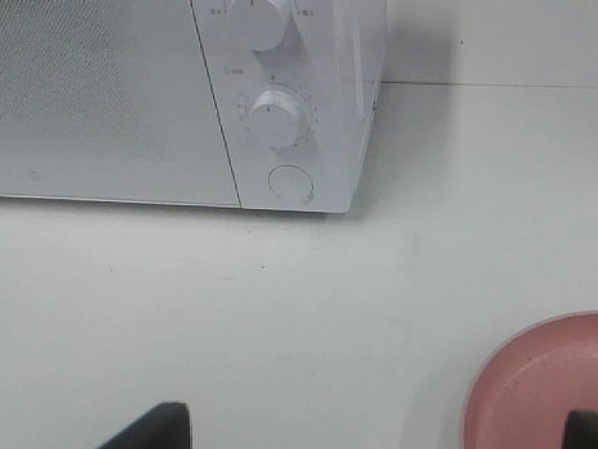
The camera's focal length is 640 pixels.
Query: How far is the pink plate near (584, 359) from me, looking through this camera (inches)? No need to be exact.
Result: roughly 16 inches
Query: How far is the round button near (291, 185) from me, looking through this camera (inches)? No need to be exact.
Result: roughly 20 inches
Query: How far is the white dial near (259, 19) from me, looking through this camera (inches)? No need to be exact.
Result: roughly 16 inches
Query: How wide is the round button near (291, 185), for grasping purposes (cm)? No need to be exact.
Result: roughly 3 centimetres
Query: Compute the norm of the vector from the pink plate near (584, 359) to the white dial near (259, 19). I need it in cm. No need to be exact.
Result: roughly 30 centimetres
